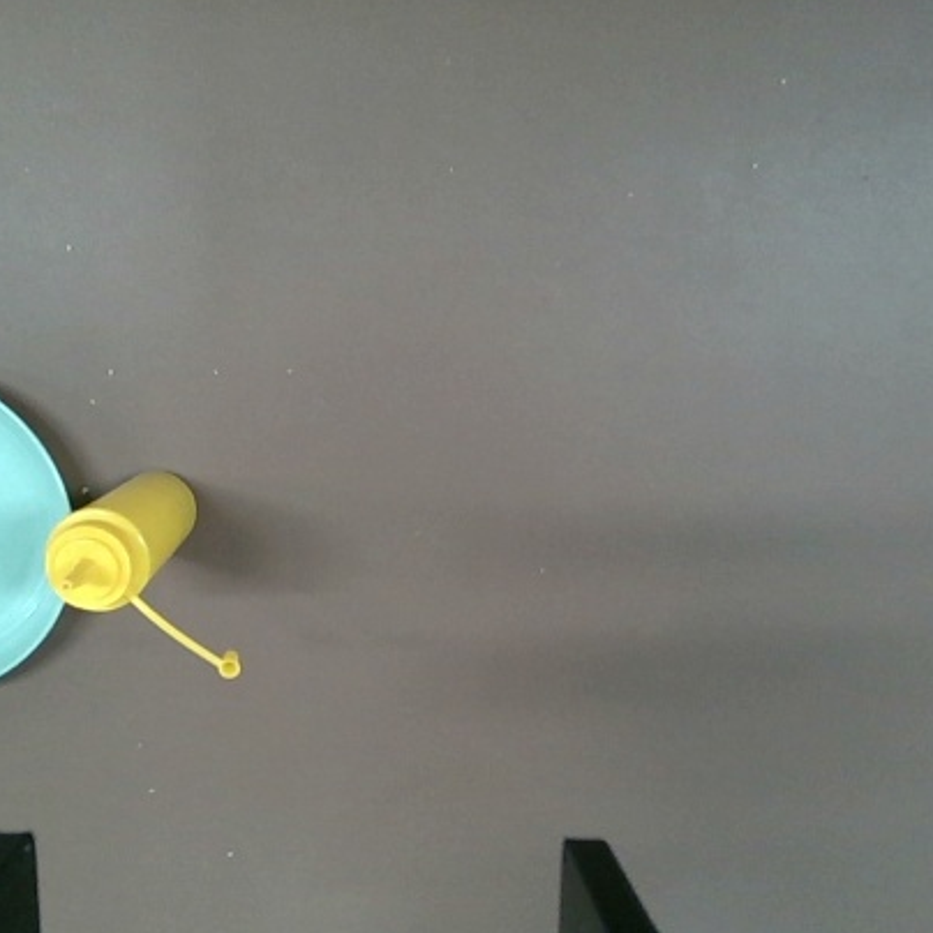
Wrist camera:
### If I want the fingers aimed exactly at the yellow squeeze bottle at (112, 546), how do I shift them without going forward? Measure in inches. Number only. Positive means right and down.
[-3.8, -1.1]

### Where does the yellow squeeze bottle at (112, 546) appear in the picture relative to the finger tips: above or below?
above

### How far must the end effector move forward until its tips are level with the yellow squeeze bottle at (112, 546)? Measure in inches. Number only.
9.0

